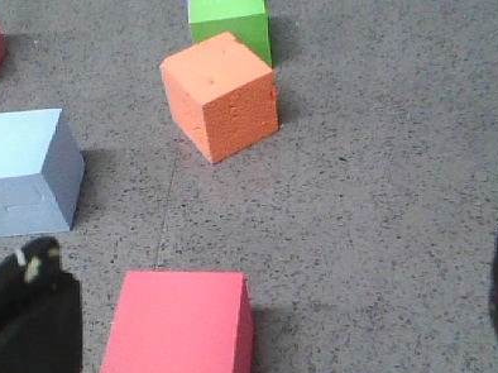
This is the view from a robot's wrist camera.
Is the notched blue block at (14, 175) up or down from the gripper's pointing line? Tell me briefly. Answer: It's down.
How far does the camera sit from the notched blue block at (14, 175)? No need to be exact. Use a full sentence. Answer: The camera is separated from the notched blue block at (14, 175) by 15 inches.
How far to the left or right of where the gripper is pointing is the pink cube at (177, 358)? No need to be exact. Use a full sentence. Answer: The lateral shift required before the jaws line up with the pink cube at (177, 358) is 2 inches to the left.
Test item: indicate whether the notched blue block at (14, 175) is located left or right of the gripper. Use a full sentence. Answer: To reach the notched blue block at (14, 175), the hand has to go left.
